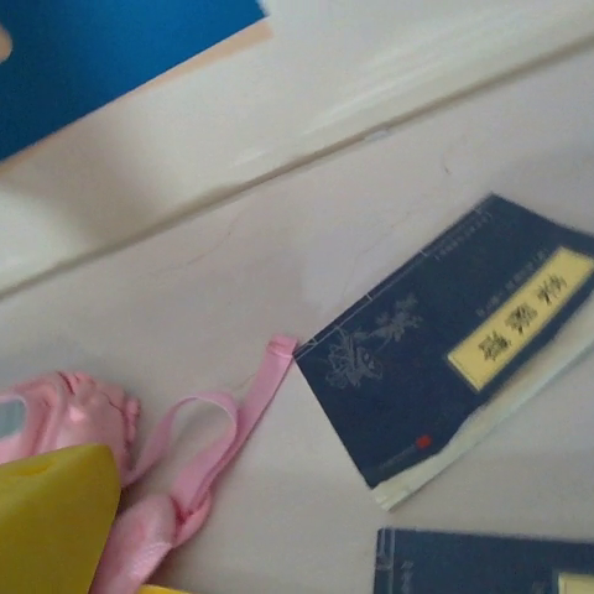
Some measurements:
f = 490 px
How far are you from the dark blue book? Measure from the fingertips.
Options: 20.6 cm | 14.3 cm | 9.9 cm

20.6 cm

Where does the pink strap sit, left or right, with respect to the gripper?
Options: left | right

left

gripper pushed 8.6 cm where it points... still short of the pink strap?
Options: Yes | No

Yes

